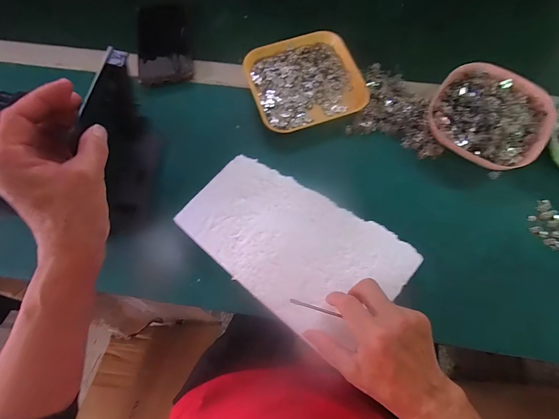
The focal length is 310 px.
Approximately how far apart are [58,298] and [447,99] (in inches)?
18.23

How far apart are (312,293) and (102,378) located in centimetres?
34.8

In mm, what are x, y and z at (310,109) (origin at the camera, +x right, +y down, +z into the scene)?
(43, -137, 425)

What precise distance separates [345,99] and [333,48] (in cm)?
9.0

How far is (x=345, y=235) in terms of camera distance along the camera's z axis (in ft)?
1.17

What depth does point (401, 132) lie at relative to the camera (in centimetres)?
40.9

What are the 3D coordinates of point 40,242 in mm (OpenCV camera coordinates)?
(-168, 23, 220)

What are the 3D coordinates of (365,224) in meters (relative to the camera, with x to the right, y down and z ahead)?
(0.100, 0.017, 0.360)

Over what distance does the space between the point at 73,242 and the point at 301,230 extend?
222mm

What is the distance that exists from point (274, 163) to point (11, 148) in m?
0.27

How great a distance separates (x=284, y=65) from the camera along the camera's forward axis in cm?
44.3

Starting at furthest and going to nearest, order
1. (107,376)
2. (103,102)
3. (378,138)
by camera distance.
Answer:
1. (107,376)
2. (378,138)
3. (103,102)

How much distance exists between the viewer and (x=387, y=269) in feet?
1.13

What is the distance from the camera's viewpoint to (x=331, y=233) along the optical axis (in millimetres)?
359

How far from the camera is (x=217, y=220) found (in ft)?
1.20

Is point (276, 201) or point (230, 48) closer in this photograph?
point (276, 201)

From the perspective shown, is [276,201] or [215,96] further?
[215,96]

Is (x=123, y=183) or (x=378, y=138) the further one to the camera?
(x=378, y=138)

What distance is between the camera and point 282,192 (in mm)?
374

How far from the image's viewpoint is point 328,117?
0.41m

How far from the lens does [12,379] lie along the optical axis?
0.22 meters

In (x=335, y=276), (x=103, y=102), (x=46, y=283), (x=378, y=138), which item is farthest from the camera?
(x=378, y=138)

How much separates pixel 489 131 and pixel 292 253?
27.9 cm
